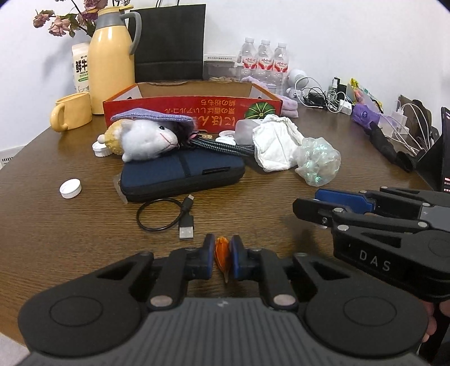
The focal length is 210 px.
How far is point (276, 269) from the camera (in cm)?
8.1
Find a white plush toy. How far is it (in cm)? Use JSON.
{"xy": [143, 141], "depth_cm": 20.4}
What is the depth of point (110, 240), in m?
0.166
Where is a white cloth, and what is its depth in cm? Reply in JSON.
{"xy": [277, 146], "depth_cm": 27.2}
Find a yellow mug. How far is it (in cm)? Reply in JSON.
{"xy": [72, 111], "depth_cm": 37.9}
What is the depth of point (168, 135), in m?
0.216
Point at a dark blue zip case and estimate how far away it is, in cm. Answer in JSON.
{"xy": [183, 174], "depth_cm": 21.3}
